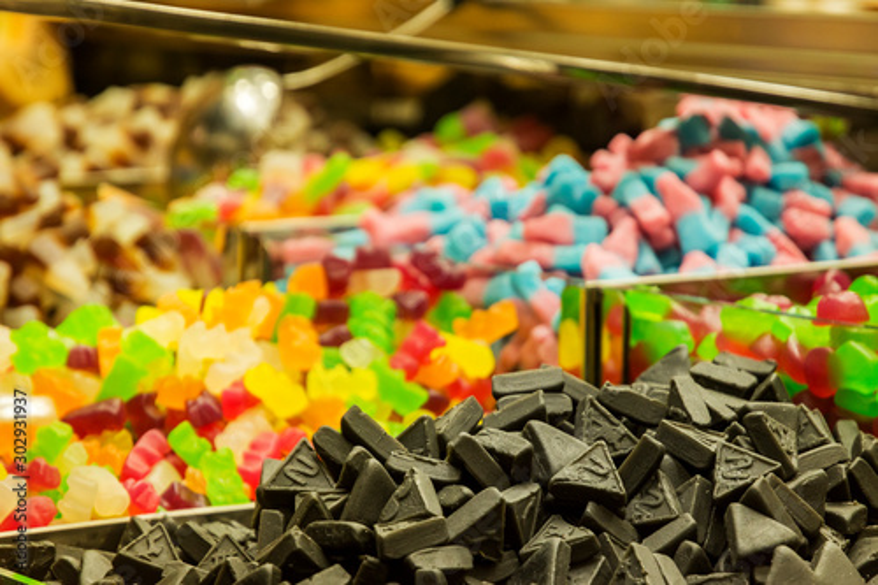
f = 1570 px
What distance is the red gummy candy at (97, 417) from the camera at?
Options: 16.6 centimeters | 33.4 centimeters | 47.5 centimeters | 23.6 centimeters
47.5 centimeters
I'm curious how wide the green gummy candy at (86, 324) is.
1.4 centimeters
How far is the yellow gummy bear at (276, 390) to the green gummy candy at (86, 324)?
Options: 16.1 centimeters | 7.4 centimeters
7.4 centimeters
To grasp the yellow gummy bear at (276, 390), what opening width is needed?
1.1 centimeters
